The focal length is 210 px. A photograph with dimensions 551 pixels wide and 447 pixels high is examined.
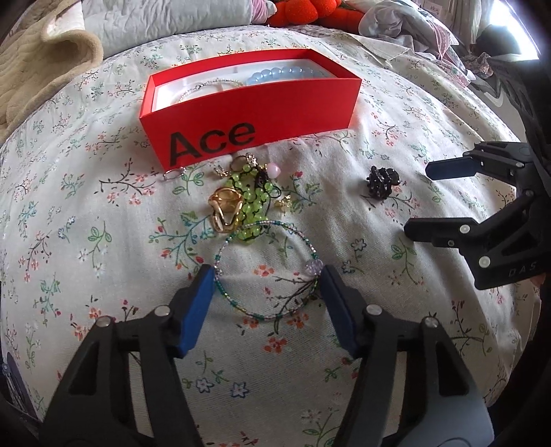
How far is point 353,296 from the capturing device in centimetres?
8.2

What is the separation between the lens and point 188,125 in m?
0.131

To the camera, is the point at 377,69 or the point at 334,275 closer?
the point at 334,275

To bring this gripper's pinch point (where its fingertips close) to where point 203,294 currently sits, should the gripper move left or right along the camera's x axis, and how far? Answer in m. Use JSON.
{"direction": "left", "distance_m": 0.030}

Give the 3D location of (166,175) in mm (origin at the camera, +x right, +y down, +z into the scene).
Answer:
(-79, -32, 153)

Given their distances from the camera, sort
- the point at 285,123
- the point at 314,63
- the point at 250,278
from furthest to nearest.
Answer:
the point at 314,63
the point at 285,123
the point at 250,278

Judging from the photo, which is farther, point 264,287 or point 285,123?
point 285,123

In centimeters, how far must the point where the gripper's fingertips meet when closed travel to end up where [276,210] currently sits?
4.0

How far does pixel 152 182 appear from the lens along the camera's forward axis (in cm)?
14.8

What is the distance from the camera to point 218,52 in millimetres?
319

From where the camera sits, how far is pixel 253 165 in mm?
157

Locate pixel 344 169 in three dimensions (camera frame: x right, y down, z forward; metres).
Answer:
(0.059, -0.036, 0.150)

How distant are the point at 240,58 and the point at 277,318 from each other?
22.9cm

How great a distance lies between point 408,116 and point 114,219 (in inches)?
14.04

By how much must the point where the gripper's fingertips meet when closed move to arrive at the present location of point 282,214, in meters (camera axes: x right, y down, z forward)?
(0.011, -0.036, 0.009)

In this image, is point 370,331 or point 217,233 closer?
point 370,331

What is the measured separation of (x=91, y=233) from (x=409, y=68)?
0.670 m

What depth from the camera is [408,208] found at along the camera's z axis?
0.135m

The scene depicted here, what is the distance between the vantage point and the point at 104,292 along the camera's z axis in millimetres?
101

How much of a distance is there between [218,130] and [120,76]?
0.344 metres

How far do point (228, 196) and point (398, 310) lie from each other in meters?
0.125

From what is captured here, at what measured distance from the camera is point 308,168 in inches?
6.04

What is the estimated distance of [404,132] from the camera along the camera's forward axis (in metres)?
0.199

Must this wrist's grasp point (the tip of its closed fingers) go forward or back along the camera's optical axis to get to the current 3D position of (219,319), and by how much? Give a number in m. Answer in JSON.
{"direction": "back", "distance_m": 0.032}

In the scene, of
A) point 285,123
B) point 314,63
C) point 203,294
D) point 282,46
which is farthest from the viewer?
point 282,46

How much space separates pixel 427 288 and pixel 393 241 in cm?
4.0

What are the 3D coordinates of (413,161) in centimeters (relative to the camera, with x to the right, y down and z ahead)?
(14.9, -5.5, 17.1)
